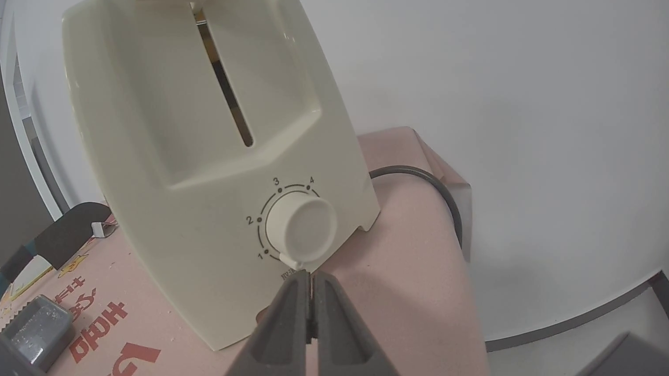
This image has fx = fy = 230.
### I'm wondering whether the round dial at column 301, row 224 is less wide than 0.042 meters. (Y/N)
Y

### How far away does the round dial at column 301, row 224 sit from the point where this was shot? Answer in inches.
Approximately 3.5 inches

